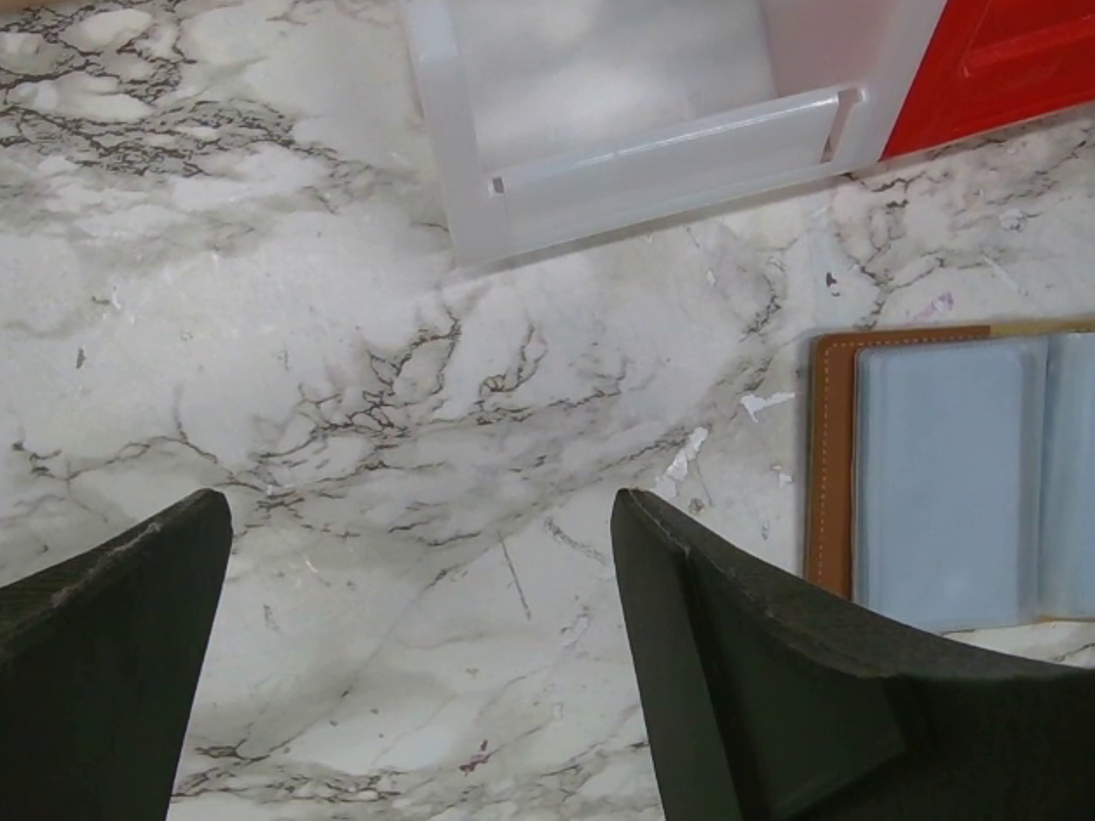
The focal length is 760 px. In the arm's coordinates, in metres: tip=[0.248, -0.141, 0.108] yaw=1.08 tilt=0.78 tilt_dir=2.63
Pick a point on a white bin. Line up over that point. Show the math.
White bin: at (623, 178)
Spot straight below the gripper: (429, 441)
Error right in the picture ≈ 0.051 m
Error up in the picture ≈ 0.075 m
Picture right, in the arm's axes = (cos(yaw), sin(yaw)) = (cos(1.08), sin(1.08)) = (0.471, 0.882)
Picture up, in the arm's axes = (-sin(yaw), cos(yaw)) = (-0.882, 0.471)
Move = error right × picture right + error up × picture up = 0.051 × (0.471, 0.882) + 0.075 × (-0.882, 0.471) = (-0.042, 0.080) m
Target = tip + move = (0.248, -0.141) + (-0.042, 0.080) = (0.206, -0.061) m
Length of the move = √((-0.042)² + 0.080²) = 0.090 m
Lined up before moving (within 0.02 m)? 0.090 ≥ 0.02, so no
